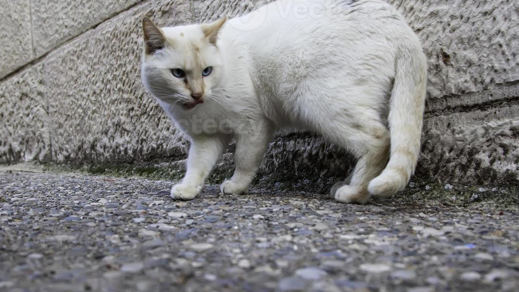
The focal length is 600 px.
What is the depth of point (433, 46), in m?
0.87
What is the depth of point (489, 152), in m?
0.82
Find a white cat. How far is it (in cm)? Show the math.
Location: (295, 88)
Endpoints: (143, 81), (425, 92)
Apparent size = sqrt((425 - 143)^2 + (92 - 81)^2) = 282 px
Actual size: about 41.0 cm
Distance from the camera = focal length * actual size / apparent size = 600 * 41.0 / 282 = 87.2 cm
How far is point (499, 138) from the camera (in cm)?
81.4
